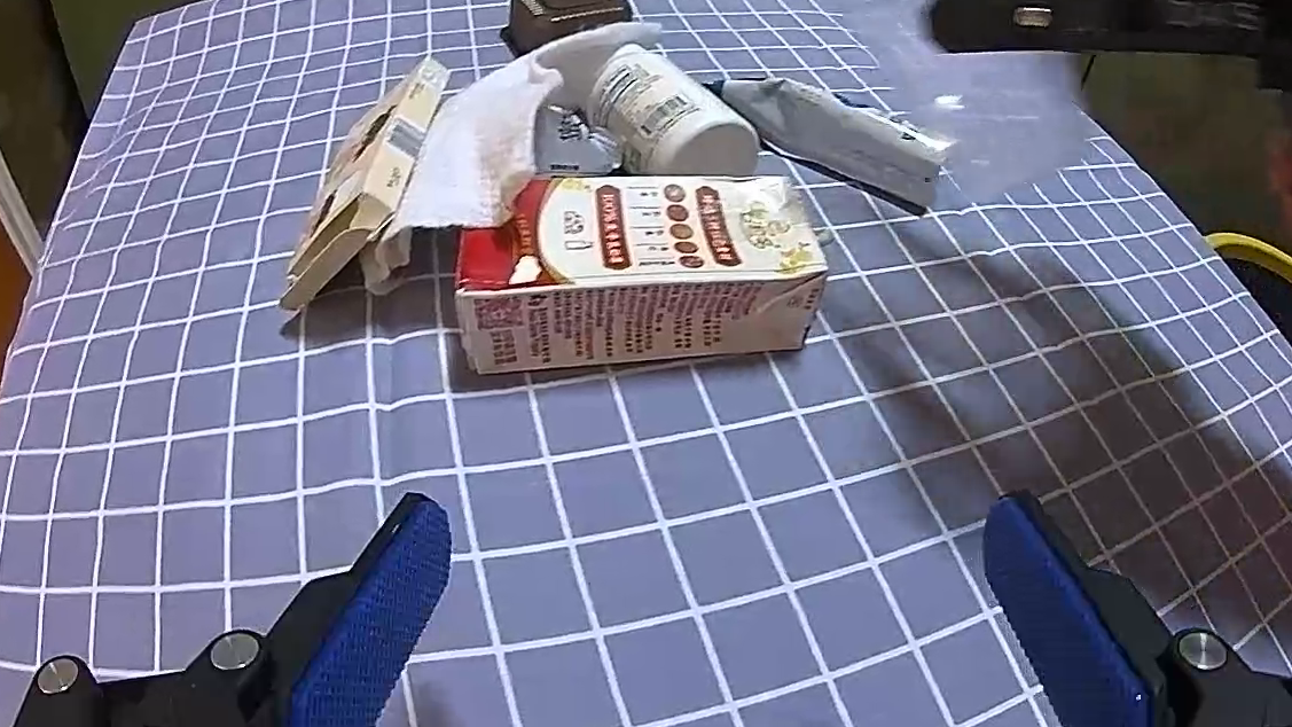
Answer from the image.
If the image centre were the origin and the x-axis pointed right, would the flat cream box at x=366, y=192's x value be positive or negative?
Negative.
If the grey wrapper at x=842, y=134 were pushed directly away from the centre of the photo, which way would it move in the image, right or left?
Right.
